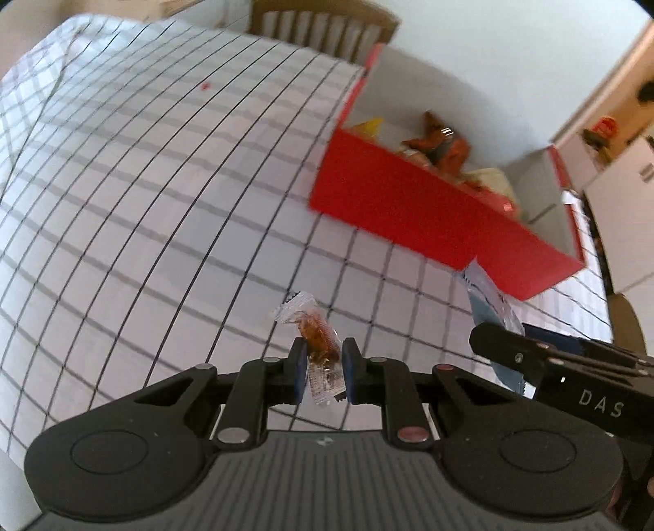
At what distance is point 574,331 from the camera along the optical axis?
0.329 meters

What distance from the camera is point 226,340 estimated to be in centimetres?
22.6

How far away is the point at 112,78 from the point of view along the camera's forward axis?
12.43 inches

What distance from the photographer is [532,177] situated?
0.349 metres

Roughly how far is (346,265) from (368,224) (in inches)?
1.75

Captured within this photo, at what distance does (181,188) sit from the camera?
0.269 metres

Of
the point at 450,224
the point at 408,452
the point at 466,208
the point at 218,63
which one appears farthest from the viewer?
the point at 218,63

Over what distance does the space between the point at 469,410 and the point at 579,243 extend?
0.985ft

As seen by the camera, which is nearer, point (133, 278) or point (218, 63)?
point (133, 278)

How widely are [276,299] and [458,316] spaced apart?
180mm

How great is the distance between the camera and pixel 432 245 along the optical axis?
280 millimetres

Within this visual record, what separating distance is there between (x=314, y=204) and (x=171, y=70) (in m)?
0.333

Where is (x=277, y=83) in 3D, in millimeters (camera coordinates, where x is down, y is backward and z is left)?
(-269, -373, 65)

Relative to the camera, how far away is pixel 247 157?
0.996 ft

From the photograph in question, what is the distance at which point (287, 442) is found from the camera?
0.058 metres

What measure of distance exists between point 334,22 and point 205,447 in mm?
1042

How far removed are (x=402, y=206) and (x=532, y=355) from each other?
16.8cm

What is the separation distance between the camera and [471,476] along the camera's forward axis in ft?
0.141

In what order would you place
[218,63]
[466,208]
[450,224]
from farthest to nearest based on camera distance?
[218,63] → [450,224] → [466,208]

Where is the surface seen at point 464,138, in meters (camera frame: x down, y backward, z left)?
(-0.187, -0.369, -0.197)

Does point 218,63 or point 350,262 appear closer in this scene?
point 350,262

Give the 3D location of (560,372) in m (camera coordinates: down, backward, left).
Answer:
(0.040, -0.090, -0.094)

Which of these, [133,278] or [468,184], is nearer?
[133,278]
